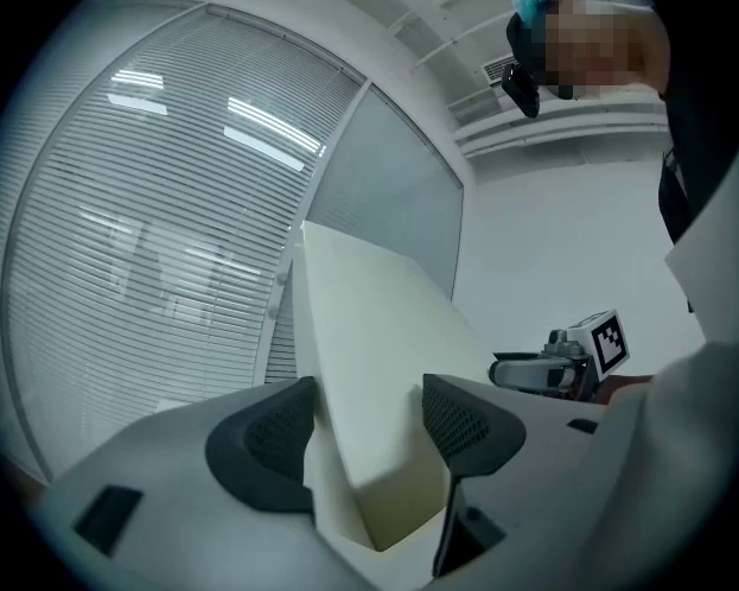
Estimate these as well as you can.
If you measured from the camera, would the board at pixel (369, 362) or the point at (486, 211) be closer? board at pixel (369, 362)
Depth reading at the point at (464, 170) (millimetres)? 1392
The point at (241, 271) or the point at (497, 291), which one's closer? point at (241, 271)
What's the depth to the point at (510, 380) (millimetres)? 147
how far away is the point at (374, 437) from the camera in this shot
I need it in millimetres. 71
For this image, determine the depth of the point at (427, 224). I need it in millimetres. 1034
